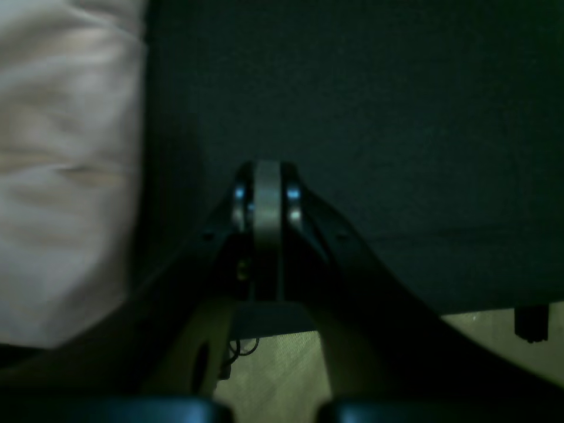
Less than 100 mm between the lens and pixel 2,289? no
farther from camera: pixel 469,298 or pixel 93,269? pixel 469,298
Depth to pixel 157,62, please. 180 mm
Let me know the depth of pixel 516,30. 200 mm
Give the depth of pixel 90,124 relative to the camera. 168 mm
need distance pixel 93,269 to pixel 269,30 173 mm
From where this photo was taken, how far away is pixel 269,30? 185 mm
